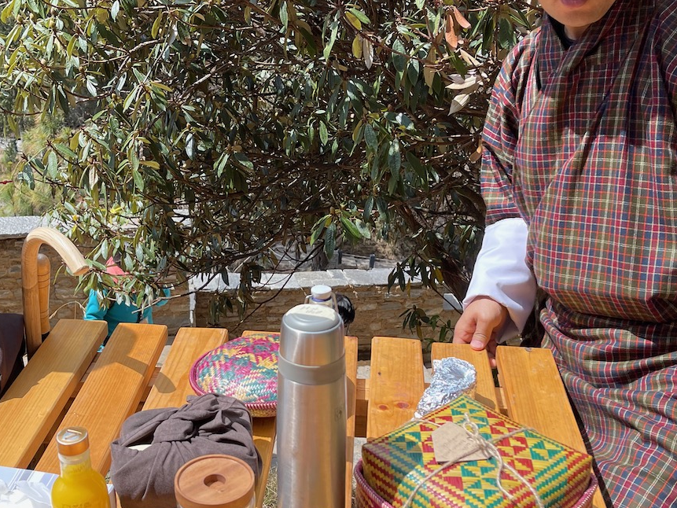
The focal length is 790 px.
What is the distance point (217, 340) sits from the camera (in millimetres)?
1987

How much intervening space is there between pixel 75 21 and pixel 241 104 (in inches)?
32.2

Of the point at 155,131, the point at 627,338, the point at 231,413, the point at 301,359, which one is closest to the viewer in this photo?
the point at 301,359

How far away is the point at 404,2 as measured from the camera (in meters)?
3.13

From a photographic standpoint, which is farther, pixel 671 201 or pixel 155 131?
pixel 155 131

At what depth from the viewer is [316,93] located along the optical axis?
2797mm

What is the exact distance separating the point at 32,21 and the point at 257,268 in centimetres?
150

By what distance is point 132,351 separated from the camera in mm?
1915

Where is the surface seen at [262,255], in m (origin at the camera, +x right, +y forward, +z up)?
(-0.36, 3.68, -0.01)

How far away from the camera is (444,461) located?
129cm

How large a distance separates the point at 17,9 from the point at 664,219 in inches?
86.4

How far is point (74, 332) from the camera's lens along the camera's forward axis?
2003 millimetres

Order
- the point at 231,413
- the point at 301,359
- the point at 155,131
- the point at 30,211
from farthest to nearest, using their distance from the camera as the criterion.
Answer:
1. the point at 30,211
2. the point at 155,131
3. the point at 231,413
4. the point at 301,359

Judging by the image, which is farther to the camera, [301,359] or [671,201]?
[671,201]

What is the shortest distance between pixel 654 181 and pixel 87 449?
1237 millimetres

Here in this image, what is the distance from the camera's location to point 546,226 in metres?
1.79

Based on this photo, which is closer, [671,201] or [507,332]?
[671,201]

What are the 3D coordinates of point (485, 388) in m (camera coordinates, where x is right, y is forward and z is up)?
(0.33, 1.81, -0.30)

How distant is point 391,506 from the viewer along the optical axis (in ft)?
4.26

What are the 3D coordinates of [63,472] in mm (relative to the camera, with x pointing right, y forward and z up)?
(-377, 1050, -299)

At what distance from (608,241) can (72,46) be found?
6.31 ft

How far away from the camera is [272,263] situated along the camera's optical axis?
12.6 ft

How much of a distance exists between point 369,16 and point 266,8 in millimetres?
462
